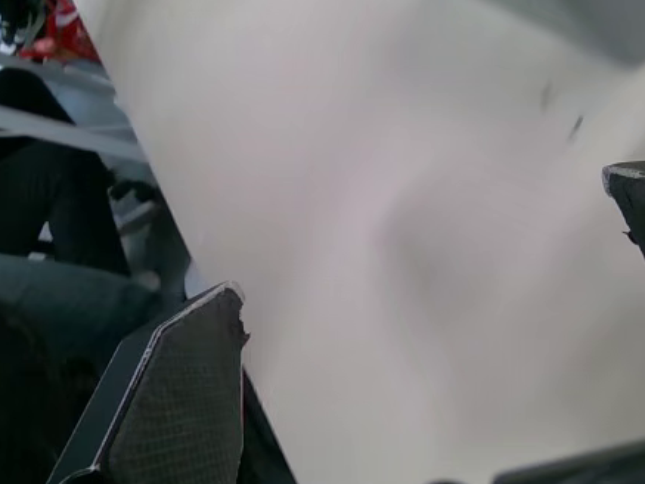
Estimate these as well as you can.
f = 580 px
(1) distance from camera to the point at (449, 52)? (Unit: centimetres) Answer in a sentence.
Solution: Its depth is about 15.8 cm.
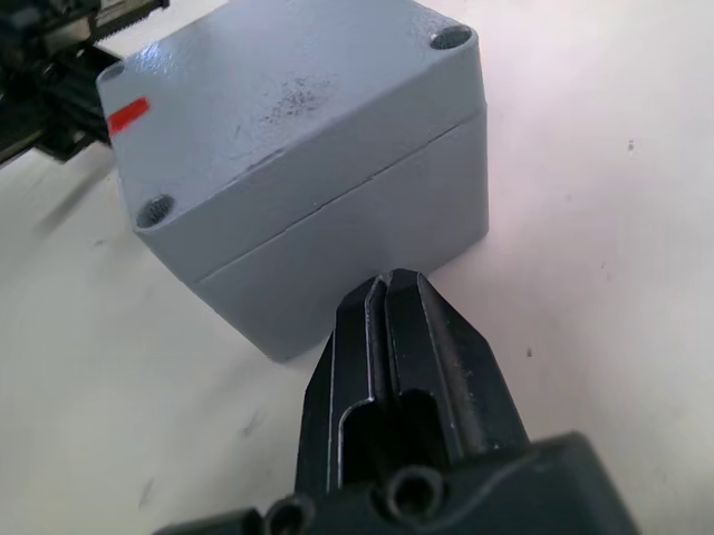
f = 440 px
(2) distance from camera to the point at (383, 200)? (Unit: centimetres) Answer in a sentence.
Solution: Its depth is about 8.6 cm.
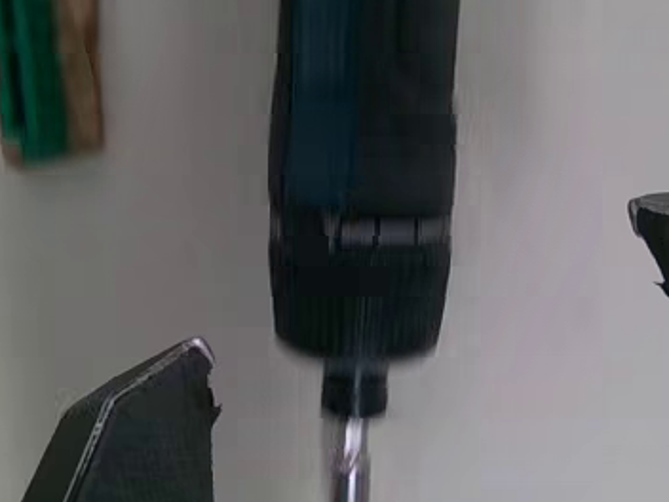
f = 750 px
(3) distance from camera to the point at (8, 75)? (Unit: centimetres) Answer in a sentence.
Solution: Its depth is about 17.5 cm.
